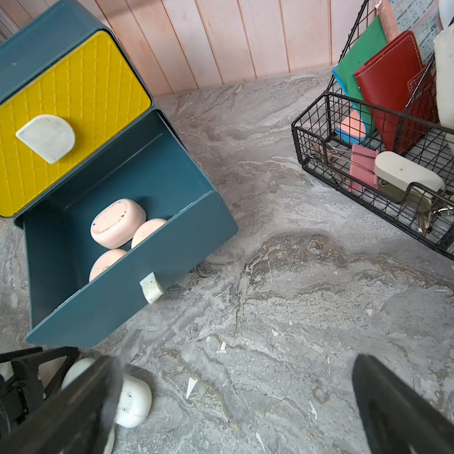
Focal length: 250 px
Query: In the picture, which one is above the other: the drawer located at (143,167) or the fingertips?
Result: In the picture, the drawer located at (143,167) is above the fingertips.
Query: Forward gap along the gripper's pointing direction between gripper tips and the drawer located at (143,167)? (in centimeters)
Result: About 26.7 cm.
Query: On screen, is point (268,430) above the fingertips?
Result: No.
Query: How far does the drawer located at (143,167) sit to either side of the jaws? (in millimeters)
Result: It comes to 128 mm to the left.
